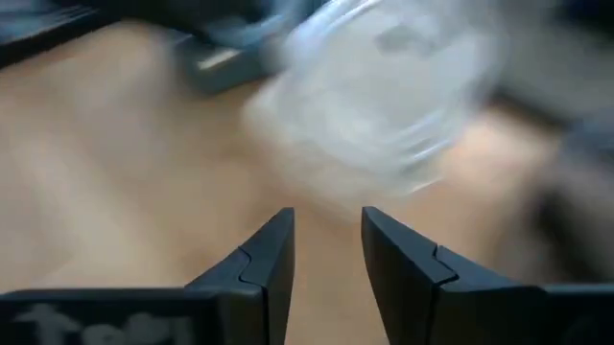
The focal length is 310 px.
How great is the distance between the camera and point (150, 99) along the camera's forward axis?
1.139 ft

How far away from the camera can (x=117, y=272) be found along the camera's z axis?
23.9 cm

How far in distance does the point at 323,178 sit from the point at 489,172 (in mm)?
165

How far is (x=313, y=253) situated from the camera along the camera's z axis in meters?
0.25

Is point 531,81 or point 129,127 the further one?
point 531,81

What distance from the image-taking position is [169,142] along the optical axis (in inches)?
12.35

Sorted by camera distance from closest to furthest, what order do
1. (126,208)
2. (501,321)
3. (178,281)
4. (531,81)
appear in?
(501,321) → (178,281) → (126,208) → (531,81)

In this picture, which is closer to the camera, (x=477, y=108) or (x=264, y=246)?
(x=264, y=246)

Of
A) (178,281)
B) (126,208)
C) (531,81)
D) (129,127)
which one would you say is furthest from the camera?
(531,81)

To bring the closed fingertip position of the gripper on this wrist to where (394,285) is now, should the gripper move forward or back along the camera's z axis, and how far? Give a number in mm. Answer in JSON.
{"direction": "back", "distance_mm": 25}

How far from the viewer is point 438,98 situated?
11.19 inches

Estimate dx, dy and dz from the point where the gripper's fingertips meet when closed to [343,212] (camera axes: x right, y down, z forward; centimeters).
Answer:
(2.4, 1.8, 16.7)

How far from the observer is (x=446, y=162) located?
0.31m

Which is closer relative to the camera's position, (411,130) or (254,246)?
(254,246)

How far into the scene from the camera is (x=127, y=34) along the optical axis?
41.4 centimetres

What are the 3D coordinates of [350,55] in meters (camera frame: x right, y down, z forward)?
(0.042, -0.105, 0.282)

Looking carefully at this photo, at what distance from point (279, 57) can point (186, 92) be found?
11.2cm

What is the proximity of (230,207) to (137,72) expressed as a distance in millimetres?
224

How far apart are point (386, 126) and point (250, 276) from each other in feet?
0.78

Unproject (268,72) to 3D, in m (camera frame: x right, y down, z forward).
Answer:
(-0.043, -0.116, 0.364)

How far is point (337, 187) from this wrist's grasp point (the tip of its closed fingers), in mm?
183

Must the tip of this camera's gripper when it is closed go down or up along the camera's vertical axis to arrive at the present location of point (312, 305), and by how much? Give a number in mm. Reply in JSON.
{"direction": "down", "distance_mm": 81}

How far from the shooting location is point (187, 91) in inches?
13.88

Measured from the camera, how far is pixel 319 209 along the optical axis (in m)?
0.28

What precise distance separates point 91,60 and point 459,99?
42.1cm

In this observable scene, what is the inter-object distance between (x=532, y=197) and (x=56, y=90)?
51.2 cm

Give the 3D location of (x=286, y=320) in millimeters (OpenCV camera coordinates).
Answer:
(-5, 42, 87)
